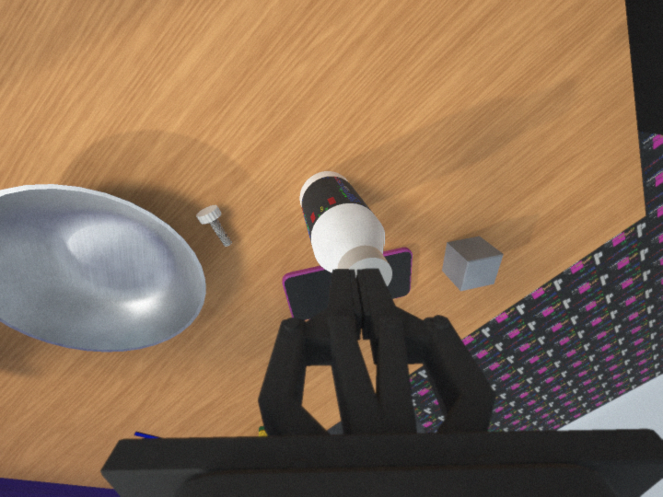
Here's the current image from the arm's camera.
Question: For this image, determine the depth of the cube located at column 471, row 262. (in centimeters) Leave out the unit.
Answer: 28.9

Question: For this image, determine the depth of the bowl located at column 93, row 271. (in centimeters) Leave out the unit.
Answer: 24.9

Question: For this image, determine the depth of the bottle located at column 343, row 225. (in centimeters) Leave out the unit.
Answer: 17.1

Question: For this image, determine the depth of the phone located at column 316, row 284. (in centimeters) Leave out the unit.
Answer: 30.6

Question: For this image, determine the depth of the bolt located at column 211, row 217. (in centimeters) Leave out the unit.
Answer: 23.1

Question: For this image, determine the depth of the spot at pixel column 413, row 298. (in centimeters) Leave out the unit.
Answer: 36.3

